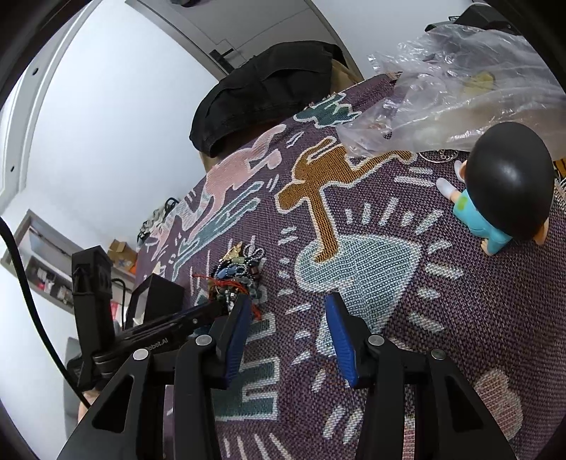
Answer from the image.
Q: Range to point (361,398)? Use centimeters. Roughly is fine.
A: 11 centimeters
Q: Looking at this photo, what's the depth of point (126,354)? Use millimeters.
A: 113 millimeters
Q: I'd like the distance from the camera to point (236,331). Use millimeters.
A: 85 millimeters
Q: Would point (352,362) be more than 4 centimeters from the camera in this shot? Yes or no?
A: yes
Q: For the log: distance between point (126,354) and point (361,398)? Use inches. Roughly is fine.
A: 7 inches
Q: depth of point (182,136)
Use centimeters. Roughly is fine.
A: 141 centimeters
